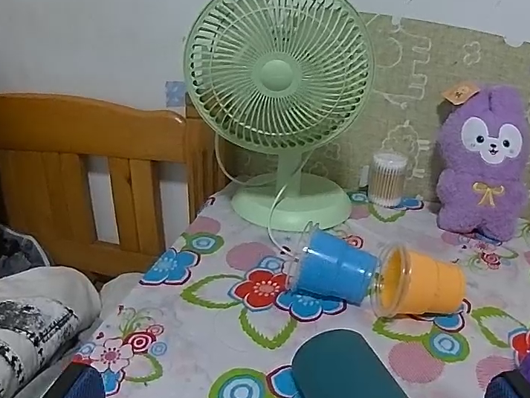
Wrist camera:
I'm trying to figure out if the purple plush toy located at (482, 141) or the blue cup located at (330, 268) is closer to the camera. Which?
The blue cup
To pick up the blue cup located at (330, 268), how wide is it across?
8.0 cm
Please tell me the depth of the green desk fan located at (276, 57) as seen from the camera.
46.4 cm
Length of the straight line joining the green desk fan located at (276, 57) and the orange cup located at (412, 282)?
27.2 cm
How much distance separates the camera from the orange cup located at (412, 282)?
42.3 cm
